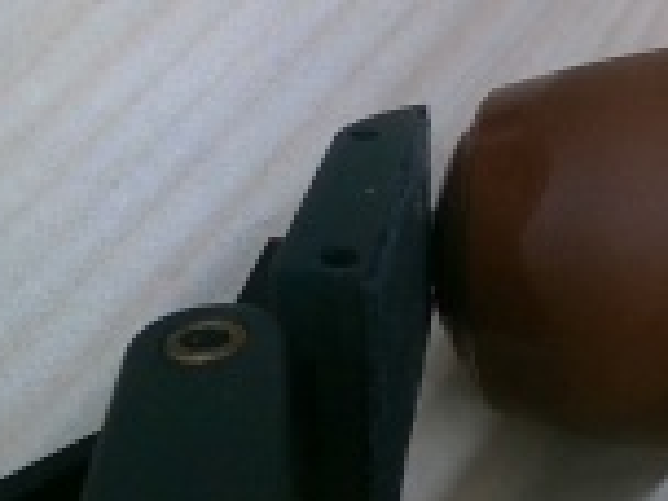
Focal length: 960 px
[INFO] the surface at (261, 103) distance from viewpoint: 5.6 inches
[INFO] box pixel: not in this picture
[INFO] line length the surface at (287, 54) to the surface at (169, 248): 1.3 inches
